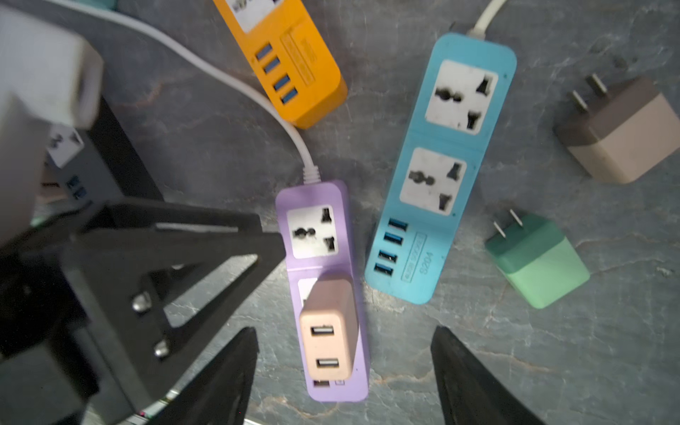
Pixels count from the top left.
- Trimming the picture strip by strip from its top, does the green plug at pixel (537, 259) survive longer than the purple power strip at pixel (329, 192)?
- yes
- If a gripper meant to grasp the rightmost of the purple power strip at pixel (329, 192) or the green plug in the image slipped onto the other one, which did it end up grasping?
- the purple power strip
- In standard pixel coordinates, does the purple power strip at pixel (329, 192) have a smaller x-coordinate than the green plug?
- yes
- If you had to point to where the blue power strip at pixel (471, 67) isn't, would you point right or left of centre?
- left
- Sliding a ruler held flat across the picture from its top edge downward, which of the purple power strip at pixel (329, 192) or the green plug does the ruler reach first?
- the purple power strip
